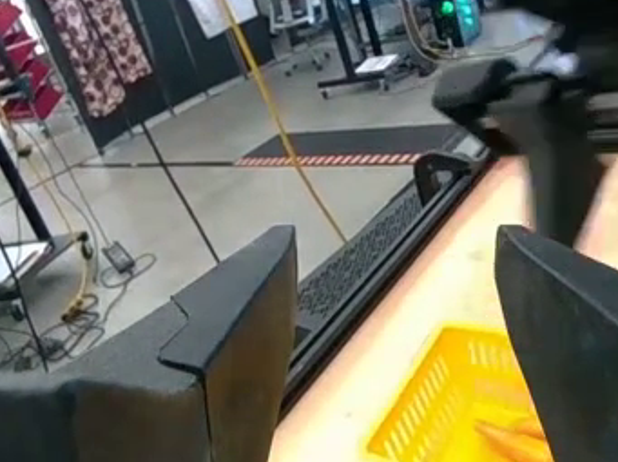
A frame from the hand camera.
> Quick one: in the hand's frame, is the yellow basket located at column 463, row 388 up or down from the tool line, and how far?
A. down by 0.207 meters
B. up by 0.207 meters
A
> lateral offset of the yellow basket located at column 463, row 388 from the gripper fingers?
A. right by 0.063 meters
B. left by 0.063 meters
A
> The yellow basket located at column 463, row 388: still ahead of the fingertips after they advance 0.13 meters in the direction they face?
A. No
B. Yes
B
